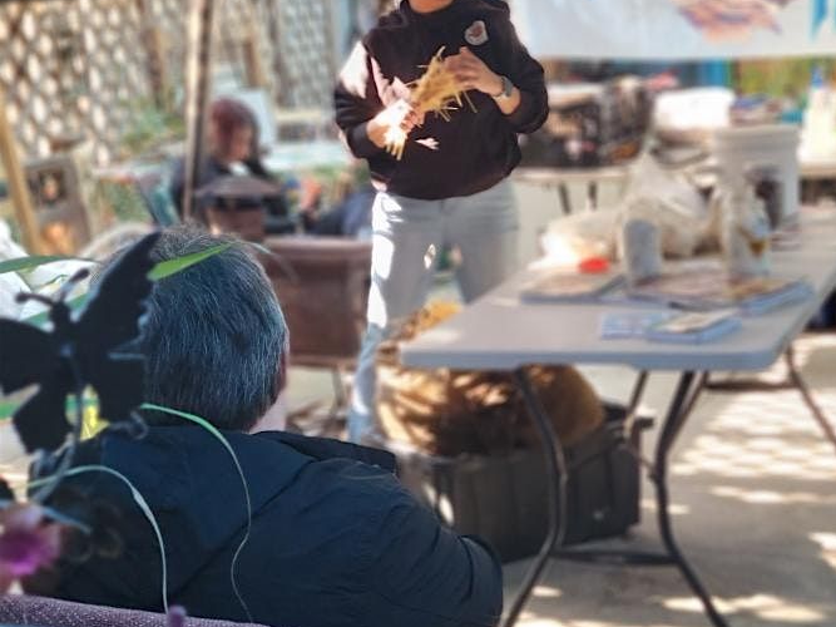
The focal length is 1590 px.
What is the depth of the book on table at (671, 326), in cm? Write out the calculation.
Edges: (600, 326), (738, 326)
Real size ≈ 30.0 cm
Size in pixels = 738 - 600 = 138 px
Depth = focal length × real size / size in pixels = 1590 × 30.0 / 138 = 345.7 cm
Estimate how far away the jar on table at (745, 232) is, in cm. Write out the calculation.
Edges: (740, 182), (745, 281)
Real size ≈ 24.2 cm
Size in pixels = √((745 - 740)² + (281 - 182)²) = 99 px
Depth = focal length × real size / size in pixels = 1590 × 24.2 / 99 = 388.7 cm
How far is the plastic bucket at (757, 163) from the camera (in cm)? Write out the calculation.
Edges: (774, 124), (774, 227)
Real size ≈ 28.9 cm
Size in pixels = 227 - 124 = 103 px
Depth = focal length × real size / size in pixels = 1590 × 28.9 / 103 = 446.1 cm
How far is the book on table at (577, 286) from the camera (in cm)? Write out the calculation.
Edges: (520, 290), (623, 284)
Real size ≈ 25.7 cm
Size in pixels = √((623 - 520)² + (290 - 284)²) = 103 px
Depth = focal length × real size / size in pixels = 1590 × 25.7 / 103 = 396.7 cm
